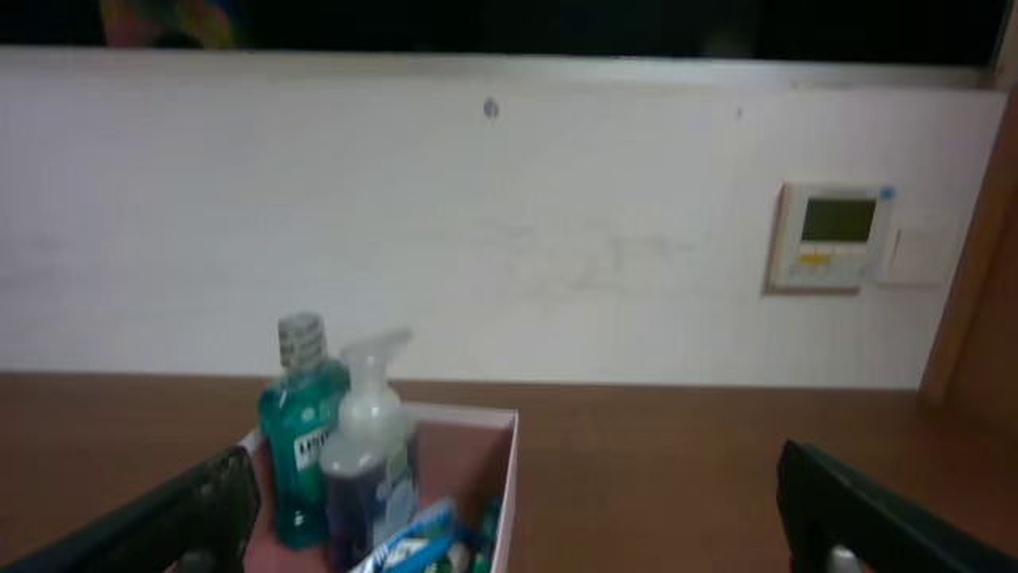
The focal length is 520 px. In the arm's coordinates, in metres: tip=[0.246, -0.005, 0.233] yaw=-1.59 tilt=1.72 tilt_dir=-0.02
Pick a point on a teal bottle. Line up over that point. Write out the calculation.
Teal bottle: at (298, 405)
Going straight down, the gripper lands: below the image
Error right in the image ≈ -0.145 m
Error up in the image ≈ 0.243 m
Image right, in the arm's axes = (cos(yaw), sin(yaw)) = (cos(-1.59), sin(-1.59)) = (-0.019, -1.000)
Image up, in the arm's axes = (-sin(yaw), cos(yaw)) = (1.000, -0.019)
Move = error right · image right + error up · image up = -0.145 · (-0.019, -1.000) + 0.243 · (1.000, -0.019) = (0.246, 0.140) m
Goal = tip + move = (0.246, -0.005) + (0.246, 0.140) = (0.492, 0.135) m
Distance to move = √(0.246² + 0.140²) = 0.283 m
Already lined up (within 0.02 m)? 0.283 ≥ 0.02, so no
